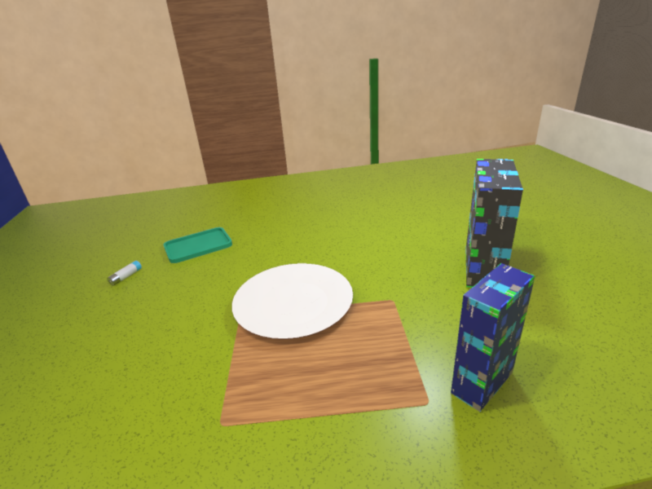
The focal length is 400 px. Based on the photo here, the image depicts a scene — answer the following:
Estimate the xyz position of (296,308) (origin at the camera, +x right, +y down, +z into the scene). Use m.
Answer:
(-0.054, 0.115, 0.715)

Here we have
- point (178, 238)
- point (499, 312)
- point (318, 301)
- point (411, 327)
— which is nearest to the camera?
point (499, 312)

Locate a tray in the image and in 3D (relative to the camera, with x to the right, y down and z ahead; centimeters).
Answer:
(196, 244), at (-31.1, 0.1, 95.4)

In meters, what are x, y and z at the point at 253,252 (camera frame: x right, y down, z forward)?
(-0.166, 0.018, 0.911)

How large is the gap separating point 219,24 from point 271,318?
53.18 inches

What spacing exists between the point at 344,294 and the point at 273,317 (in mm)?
134

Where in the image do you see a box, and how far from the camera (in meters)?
(491, 218), 0.663 meters

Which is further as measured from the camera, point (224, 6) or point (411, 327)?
point (224, 6)

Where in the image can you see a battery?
(124,273)

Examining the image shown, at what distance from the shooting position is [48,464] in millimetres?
489

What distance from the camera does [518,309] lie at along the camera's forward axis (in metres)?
0.479

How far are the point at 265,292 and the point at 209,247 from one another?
0.832 ft

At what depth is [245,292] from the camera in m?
0.749

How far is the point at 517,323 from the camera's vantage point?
0.494 m

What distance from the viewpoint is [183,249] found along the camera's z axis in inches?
36.90

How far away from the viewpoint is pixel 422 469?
454mm

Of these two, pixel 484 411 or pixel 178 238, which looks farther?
pixel 178 238

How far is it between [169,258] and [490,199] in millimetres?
673

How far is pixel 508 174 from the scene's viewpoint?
0.684m

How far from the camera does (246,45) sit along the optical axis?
1.603 m
